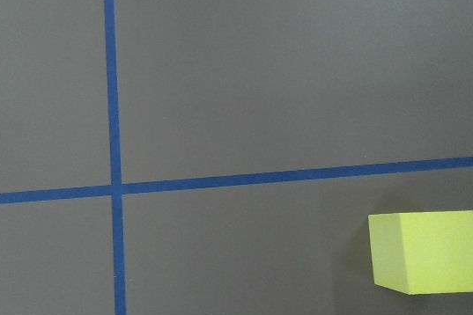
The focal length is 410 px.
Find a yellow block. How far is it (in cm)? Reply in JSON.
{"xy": [424, 251], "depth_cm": 32.2}
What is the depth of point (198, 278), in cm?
37.5
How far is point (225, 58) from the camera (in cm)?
41.1
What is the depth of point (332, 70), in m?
0.409
